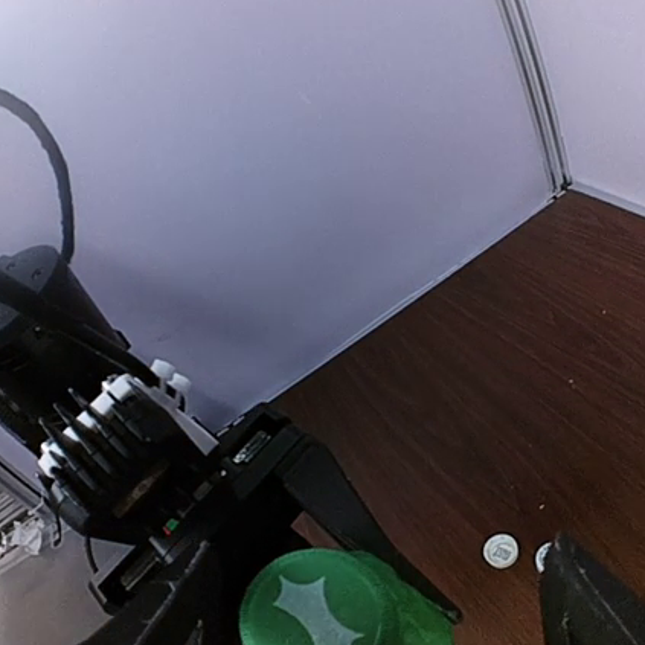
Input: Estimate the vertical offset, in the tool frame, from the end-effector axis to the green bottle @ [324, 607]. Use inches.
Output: Move the gripper 1.2 inches down.
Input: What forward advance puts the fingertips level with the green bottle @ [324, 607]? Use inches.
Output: Estimated 0.4 inches.
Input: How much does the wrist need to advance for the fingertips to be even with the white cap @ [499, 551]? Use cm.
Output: I'd say 23.2 centimeters.
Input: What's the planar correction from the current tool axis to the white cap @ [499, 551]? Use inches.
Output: Shift 4.4 inches to the right and 11.6 inches down.
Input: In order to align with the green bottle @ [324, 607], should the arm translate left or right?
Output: My answer: left.
